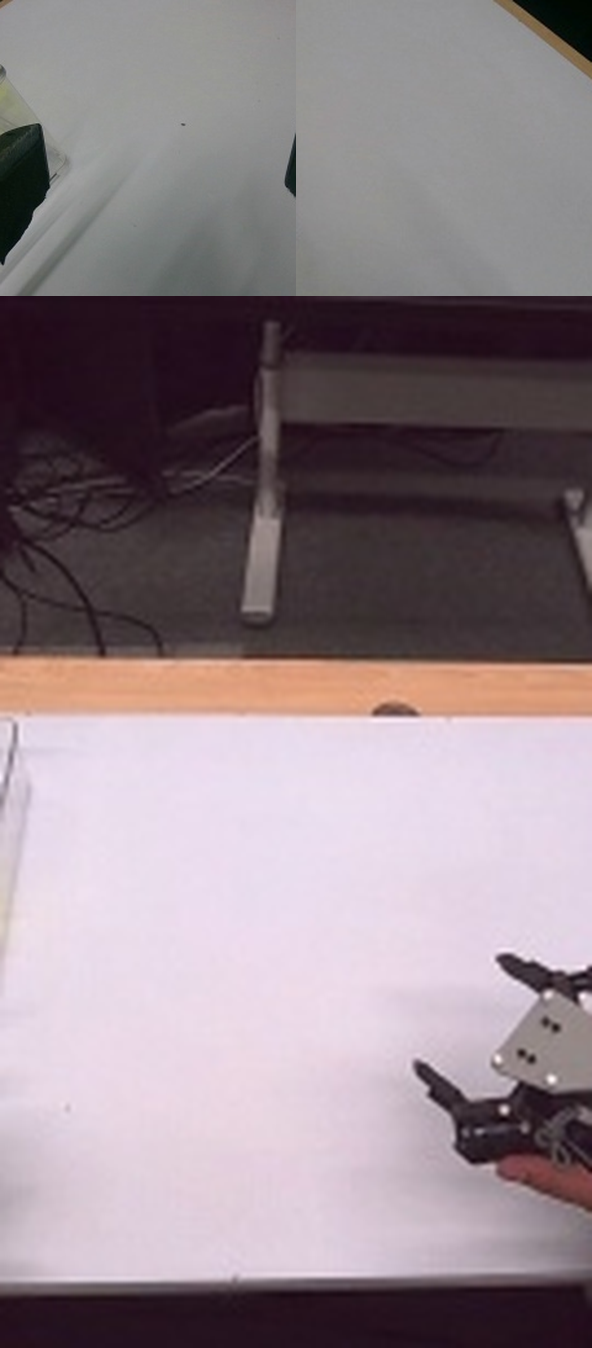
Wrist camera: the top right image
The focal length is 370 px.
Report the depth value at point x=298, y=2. Estimated at 28.8 cm.
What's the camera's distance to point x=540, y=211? Maybe 24.5 cm.
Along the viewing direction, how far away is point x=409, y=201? 20.5 cm from the camera.
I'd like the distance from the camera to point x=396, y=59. Estimated at 29.2 cm.
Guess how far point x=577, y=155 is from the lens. That's 30.7 cm.
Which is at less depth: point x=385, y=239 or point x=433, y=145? That's point x=385, y=239.
